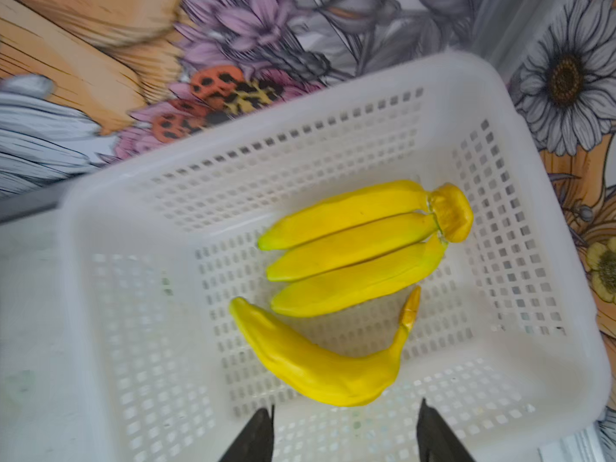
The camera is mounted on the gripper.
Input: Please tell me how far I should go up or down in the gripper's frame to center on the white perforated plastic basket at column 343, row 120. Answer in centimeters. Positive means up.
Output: 7.4
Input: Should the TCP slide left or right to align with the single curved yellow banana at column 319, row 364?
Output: left
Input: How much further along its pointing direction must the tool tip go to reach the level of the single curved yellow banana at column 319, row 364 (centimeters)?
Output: 11.9
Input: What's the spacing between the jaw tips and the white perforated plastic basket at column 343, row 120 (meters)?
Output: 0.223
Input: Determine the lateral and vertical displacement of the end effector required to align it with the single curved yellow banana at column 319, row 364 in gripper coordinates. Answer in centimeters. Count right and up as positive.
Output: -2.4, -10.0
